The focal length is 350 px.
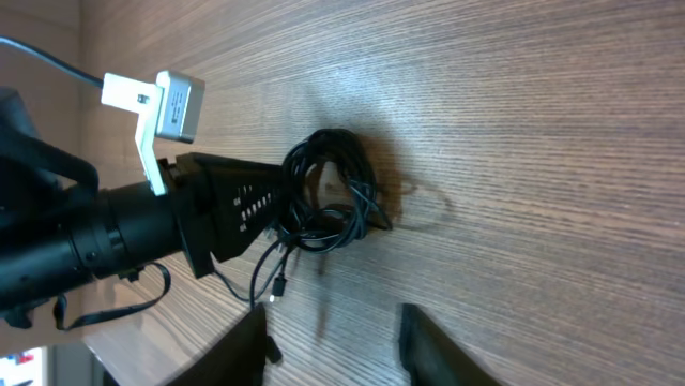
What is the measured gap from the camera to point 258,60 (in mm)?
349

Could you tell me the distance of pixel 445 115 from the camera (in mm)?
227

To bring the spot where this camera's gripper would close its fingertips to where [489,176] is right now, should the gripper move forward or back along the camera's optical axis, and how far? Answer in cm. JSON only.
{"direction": "forward", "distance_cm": 11.6}

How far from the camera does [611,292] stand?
17.5 centimetres

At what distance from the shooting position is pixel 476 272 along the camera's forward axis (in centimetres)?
21.7

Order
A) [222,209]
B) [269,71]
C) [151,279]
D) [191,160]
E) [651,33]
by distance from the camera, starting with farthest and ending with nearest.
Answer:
[151,279]
[269,71]
[191,160]
[222,209]
[651,33]

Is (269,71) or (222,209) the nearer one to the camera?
(222,209)

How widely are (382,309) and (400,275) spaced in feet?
0.107

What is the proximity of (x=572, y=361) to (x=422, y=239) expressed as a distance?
10.6 centimetres

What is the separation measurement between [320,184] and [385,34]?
128 mm

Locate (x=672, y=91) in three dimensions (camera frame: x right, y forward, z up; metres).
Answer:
(0.154, 0.159, 0.046)

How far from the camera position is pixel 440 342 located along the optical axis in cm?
7.0

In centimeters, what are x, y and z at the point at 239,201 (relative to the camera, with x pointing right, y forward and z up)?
(-7.2, 24.9, -0.6)

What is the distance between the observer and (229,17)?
378mm

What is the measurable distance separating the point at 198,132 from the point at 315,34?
8.21 inches

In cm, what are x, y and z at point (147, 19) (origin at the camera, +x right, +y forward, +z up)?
(-28.7, 51.4, 25.7)

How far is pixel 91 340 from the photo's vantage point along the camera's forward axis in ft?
2.412

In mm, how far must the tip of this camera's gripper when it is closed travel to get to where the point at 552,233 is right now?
153

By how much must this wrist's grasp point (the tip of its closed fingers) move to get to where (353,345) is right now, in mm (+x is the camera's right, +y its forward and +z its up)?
(12, 188, -90)

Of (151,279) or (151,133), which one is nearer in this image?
(151,133)

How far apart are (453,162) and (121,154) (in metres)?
0.580

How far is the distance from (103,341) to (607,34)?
87.6 cm

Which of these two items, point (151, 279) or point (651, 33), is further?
point (151, 279)

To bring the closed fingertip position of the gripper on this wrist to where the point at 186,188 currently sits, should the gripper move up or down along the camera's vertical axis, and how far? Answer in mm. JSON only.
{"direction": "up", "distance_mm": 37}

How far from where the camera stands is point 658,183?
0.532 feet

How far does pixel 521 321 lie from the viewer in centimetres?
20.2

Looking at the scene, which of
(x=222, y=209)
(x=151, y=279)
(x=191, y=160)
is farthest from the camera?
(x=151, y=279)
